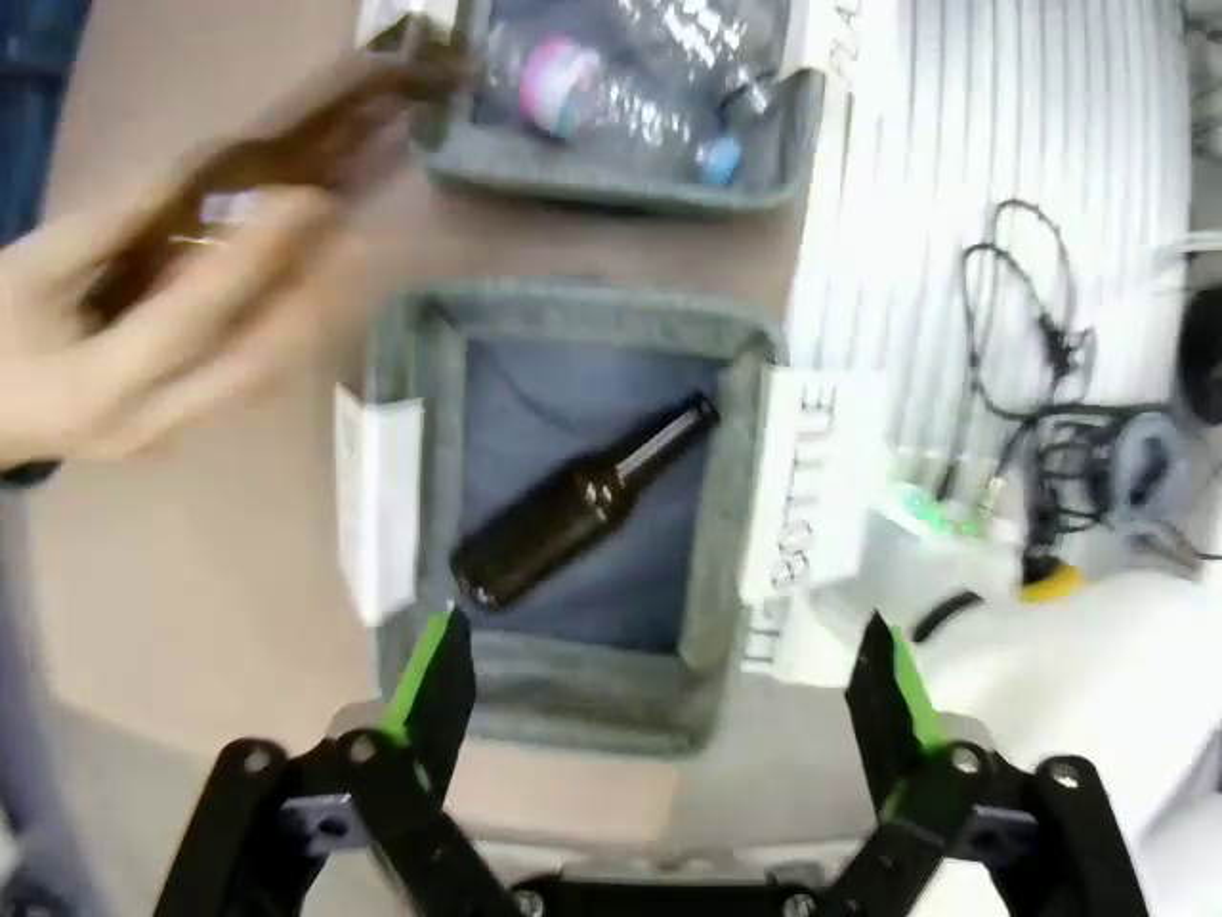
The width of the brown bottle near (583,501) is 51 mm.
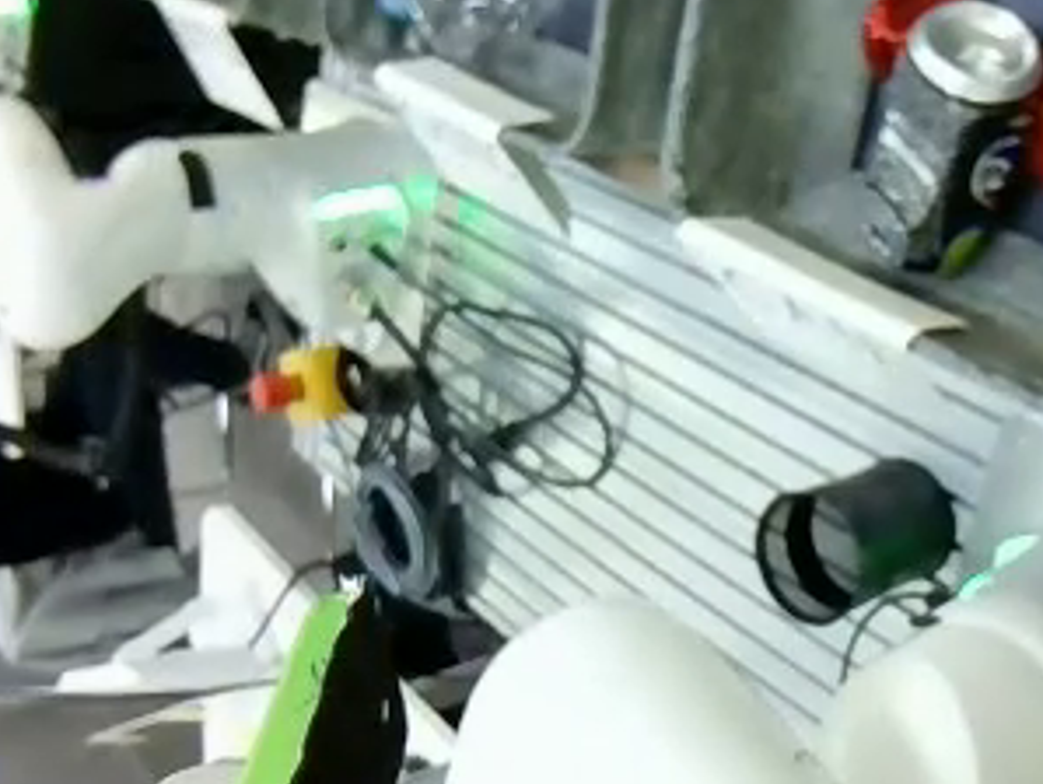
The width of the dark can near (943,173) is 60 mm.
